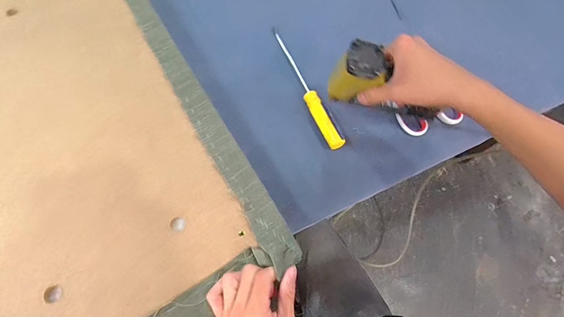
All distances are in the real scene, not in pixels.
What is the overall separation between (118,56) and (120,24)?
68 mm

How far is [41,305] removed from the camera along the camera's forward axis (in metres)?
0.357

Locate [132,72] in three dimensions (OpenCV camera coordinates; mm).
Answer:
(-241, -139, 487)

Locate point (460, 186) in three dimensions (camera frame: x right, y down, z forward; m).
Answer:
(0.775, 0.123, 1.316)

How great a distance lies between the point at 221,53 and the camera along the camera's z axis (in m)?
0.586

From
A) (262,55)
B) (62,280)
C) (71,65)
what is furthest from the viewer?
(262,55)

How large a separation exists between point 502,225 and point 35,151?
4.967 ft

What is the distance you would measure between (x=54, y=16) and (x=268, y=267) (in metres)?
0.557

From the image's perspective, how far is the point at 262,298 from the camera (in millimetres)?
334

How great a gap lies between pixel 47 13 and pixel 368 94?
563 millimetres

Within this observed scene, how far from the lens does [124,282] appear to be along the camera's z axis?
0.372 m

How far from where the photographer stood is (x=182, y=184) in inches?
16.58

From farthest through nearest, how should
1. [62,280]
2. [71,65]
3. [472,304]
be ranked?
1. [472,304]
2. [71,65]
3. [62,280]

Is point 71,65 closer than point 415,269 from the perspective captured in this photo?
Yes

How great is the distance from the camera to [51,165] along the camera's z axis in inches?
16.56

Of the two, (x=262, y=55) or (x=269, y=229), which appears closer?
(x=269, y=229)

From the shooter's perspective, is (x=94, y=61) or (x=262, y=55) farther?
(x=262, y=55)

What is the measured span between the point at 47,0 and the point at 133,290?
527mm

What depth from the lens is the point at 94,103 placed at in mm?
464

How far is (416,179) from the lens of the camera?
50.85 inches

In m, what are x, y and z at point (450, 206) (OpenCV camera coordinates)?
(0.707, 0.202, 1.273)

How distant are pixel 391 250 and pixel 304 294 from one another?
72.1cm

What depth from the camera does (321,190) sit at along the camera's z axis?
19.26 inches
